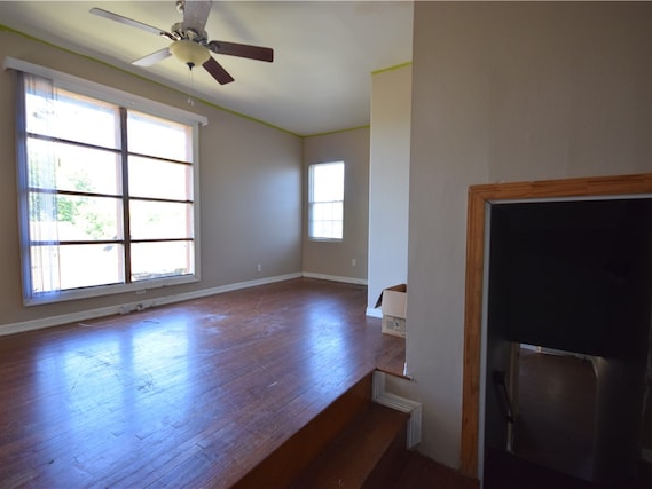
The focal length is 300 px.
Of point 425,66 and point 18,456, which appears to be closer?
point 18,456

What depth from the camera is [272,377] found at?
199cm

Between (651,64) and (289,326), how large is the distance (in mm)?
2986

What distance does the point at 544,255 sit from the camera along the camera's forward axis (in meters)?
1.99

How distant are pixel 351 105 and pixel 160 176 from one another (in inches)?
112

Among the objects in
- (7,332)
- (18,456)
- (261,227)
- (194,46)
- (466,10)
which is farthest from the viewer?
(261,227)

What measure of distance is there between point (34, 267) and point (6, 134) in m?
1.25

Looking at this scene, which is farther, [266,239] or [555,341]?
[266,239]

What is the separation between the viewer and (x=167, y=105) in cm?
379

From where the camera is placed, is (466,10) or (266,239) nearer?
(466,10)

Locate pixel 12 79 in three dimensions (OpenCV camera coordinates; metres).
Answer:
(-2.89, -1.52, 2.73)

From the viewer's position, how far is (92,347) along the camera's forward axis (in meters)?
2.51

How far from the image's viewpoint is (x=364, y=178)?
17.1ft

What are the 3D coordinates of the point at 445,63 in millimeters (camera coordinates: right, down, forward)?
(719, -1089, 1772)

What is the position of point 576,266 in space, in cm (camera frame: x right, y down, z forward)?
(164, 14, 192)

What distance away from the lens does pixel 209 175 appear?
4419mm

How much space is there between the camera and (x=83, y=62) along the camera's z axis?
123 inches

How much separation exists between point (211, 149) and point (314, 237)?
2.49 metres

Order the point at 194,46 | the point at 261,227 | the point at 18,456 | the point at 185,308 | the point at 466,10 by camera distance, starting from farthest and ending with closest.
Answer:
the point at 261,227
the point at 185,308
the point at 194,46
the point at 466,10
the point at 18,456

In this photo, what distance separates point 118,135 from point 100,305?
1977 mm

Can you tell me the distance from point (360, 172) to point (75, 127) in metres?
3.91

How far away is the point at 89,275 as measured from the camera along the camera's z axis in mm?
3317

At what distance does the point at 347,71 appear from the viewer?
11.0ft
